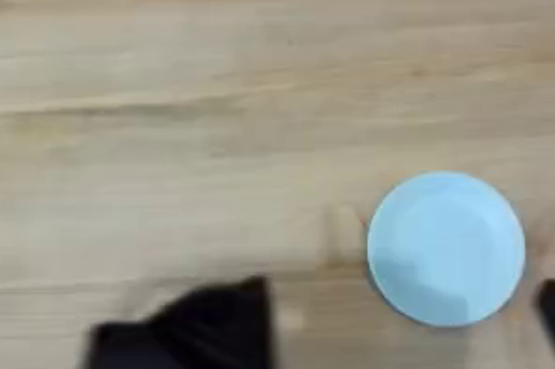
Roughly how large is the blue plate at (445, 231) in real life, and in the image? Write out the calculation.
Physical size ≈ 11.3 cm
Edges: (368, 249), (524, 249)
Apparent size = 524 - 368 = 156 px
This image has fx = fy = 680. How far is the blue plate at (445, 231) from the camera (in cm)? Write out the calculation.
Depth = focal length * physical size / apparent size = 680 * 11.3 / 156 = 49.3 cm
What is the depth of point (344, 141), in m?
0.522
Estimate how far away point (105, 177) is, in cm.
52.6
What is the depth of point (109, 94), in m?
0.533
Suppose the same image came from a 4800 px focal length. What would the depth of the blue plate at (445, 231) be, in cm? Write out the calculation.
Depth = focal length * physical size / apparent size = 4800 * 11.3 / 156 = 347.7 cm
